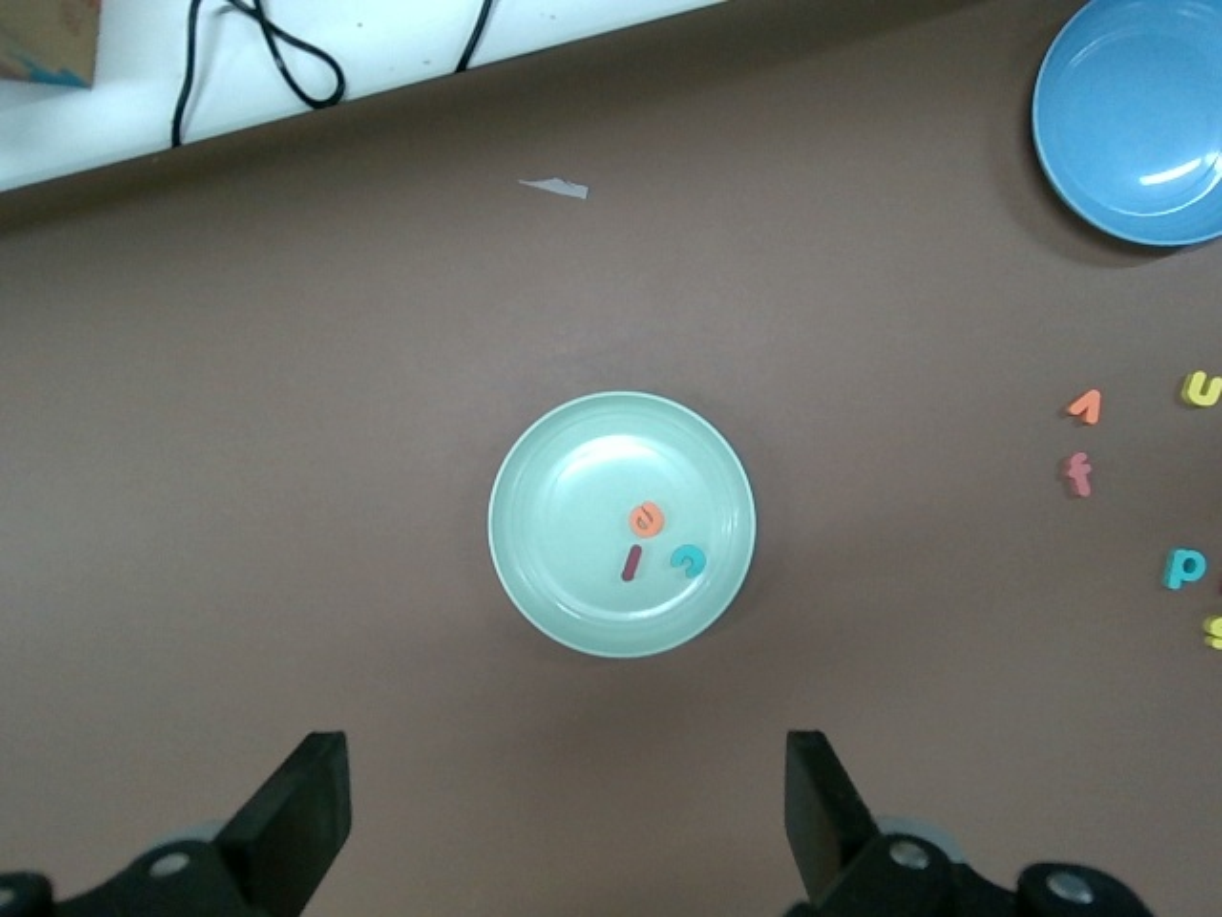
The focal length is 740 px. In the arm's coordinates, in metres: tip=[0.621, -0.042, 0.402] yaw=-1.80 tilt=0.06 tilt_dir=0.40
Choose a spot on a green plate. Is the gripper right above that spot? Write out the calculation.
Green plate: pixel (621, 507)
Going straight down, the gripper lands at: (622, 526)
Offset right in the image ~ 0.000 m
Offset up in the image ~ 0.014 m
Image right, in the arm's axes = (cos(yaw), sin(yaw)) = (cos(-1.80), sin(-1.80)) = (-0.227, -0.974)
Image up, in the arm's axes = (-sin(yaw), cos(yaw)) = (0.974, -0.227)
Move = offset right * image right + offset up * image up = 0.000 * (-0.227, -0.974) + 0.014 * (0.974, -0.227) = (0.014, -0.003) m
Goal = tip + move = (0.621, -0.042) + (0.014, -0.003) = (0.635, -0.045) m
Length of the move = sqrt(0.014**2 + (-0.003)**2) = 0.014 m
Lined up (within 0.02 m)? 0.014 < 0.02, so yes
